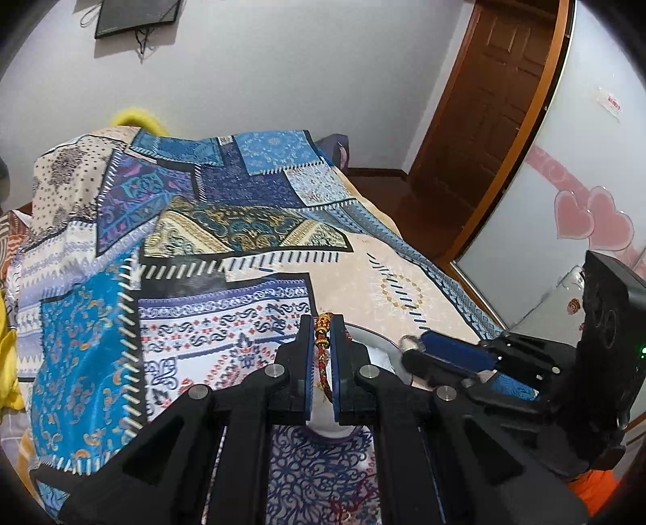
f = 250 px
The estimated distance from the point at column 388, row 120 to the wooden door at column 496, row 100 is eighty-six centimetres.
Ranking the point at column 145, row 430 and the box at column 378, row 343 by depth, the farther comes out as the box at column 378, row 343.
Seen from the camera, the wooden door at column 496, row 100 lies at a depth of one hundred fourteen centimetres.
The distance between the lens and the point at column 453, row 353 is fourteen centimetres.
From the viewpoint of this photo, the point at column 133, row 272 is seventeen centimetres away.
The box at column 378, row 343 lies at a distance from the point at column 338, row 116 of about one hundred fifty-eight centimetres.
Relative to the camera, the point at column 499, row 330 is deeper than the point at column 284, row 306 by five centimetres.
From the lens, the point at column 338, row 116 is about one hundred forty-one centimetres away.
